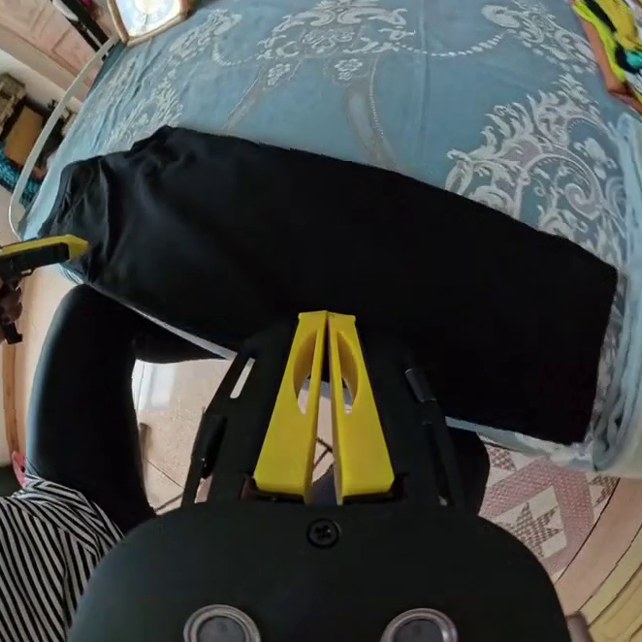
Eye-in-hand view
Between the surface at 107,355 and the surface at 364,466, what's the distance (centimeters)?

About 45.2 centimeters.

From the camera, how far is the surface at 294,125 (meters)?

About 0.301 meters.

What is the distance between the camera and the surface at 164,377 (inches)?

About 40.6 inches.

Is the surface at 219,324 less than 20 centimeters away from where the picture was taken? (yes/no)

No.

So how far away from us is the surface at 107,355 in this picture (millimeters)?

About 351 millimeters.

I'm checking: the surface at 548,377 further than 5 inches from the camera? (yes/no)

Yes.

